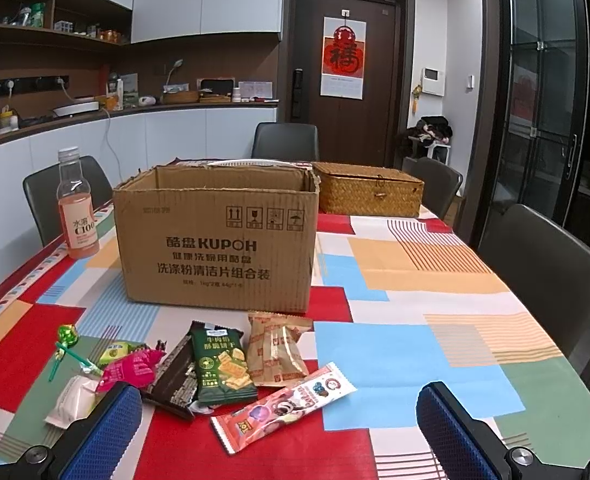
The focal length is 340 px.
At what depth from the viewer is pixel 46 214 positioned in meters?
0.81

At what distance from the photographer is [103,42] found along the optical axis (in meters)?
1.66

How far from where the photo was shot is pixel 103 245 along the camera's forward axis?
55.6cm

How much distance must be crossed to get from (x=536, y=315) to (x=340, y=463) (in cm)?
51.4

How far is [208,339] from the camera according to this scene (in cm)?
30.7

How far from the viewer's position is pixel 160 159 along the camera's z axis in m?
2.15

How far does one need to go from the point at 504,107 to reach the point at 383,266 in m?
1.77

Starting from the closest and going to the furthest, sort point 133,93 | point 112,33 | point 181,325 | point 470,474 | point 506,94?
point 470,474
point 181,325
point 506,94
point 112,33
point 133,93

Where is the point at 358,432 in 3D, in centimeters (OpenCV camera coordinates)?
(5.6, 16.0, 24.7)

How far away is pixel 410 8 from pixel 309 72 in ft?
3.21

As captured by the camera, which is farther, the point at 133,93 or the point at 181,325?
the point at 133,93

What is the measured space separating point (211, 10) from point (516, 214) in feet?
6.87

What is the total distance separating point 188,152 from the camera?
214.9 cm

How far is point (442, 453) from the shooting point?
79mm

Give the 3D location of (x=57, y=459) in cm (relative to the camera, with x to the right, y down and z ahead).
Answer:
(-5.7, 5.1, 5.3)

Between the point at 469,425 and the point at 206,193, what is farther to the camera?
the point at 206,193

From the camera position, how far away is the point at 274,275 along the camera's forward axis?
375mm

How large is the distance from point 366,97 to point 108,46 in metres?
1.97

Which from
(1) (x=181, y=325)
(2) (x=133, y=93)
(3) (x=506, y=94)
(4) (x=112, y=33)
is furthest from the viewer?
(2) (x=133, y=93)

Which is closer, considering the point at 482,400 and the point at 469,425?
the point at 469,425

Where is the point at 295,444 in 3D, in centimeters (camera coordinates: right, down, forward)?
(0.2, 16.2, 23.3)

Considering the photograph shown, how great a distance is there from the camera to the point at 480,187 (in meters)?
1.91

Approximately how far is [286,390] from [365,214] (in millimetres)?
565
